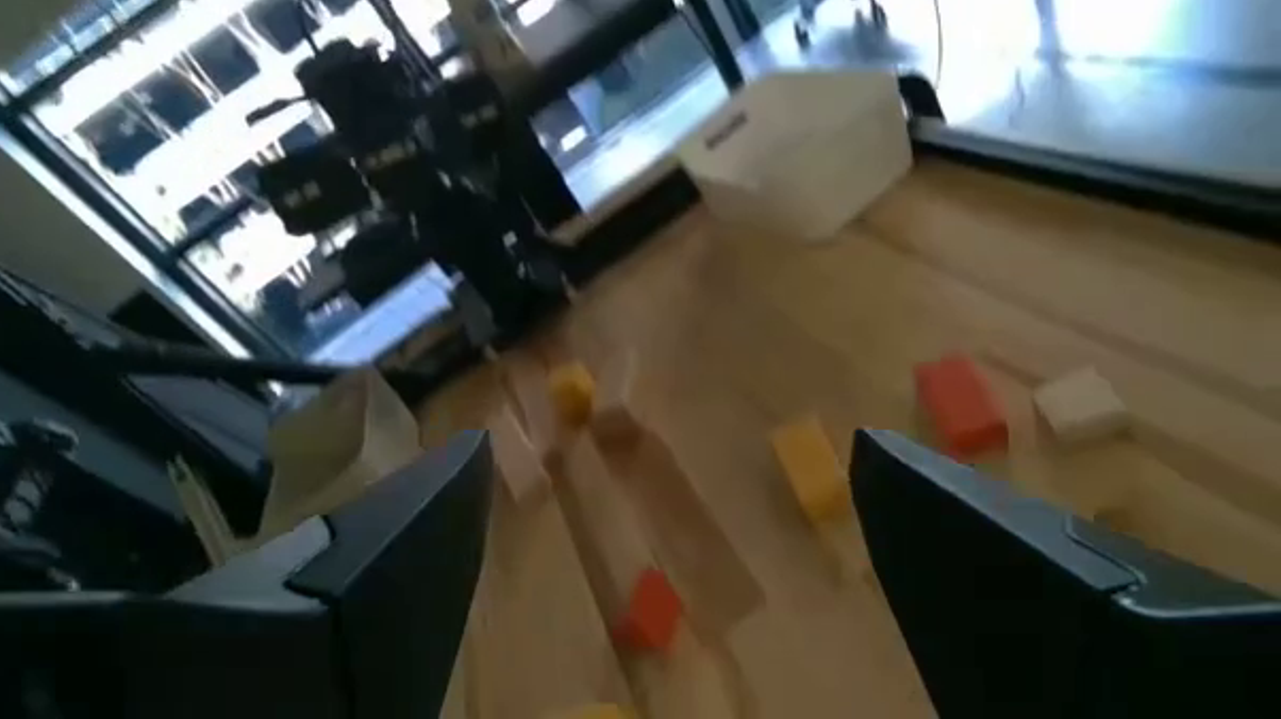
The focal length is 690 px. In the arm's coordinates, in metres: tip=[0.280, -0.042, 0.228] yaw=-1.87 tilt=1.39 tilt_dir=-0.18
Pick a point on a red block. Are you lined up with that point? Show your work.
Red block: pixel (952, 388)
Spot straight below the gripper: below the picture
Offset right in the picture ≈ 0.069 m
Offset up in the picture ≈ 0.217 m
Picture right, in the arm's axes = (cos(yaw), sin(yaw)) = (cos(-1.87), sin(-1.87)) = (-0.295, -0.956)
Picture up, in the arm's axes = (-sin(yaw), cos(yaw)) = (0.956, -0.295)
Move = offset right × picture right + offset up × picture up = 0.069 × (-0.295, -0.956) + 0.217 × (0.956, -0.295) = (0.187, -0.130) m
Target = tip + move = (0.280, -0.042) + (0.187, -0.130) = (0.467, -0.172) m
Distance to move = √(0.187² + (-0.130)²) = 0.228 m
Lined up (within 0.02 m)? 0.228 ≥ 0.02, so no
